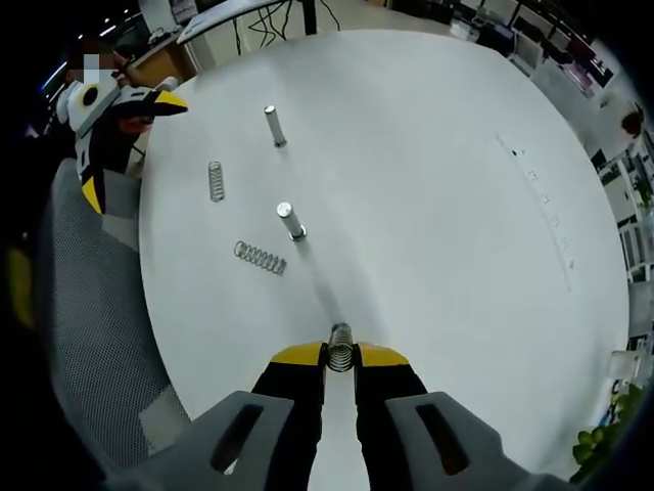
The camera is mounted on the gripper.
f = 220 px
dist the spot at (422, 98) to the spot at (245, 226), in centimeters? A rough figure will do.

32 cm.

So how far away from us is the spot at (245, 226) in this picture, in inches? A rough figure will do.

8 in.

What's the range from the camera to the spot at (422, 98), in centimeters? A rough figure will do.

26 cm.

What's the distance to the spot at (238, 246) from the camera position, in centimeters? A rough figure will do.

21 cm.

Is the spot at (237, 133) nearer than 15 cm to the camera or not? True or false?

False.

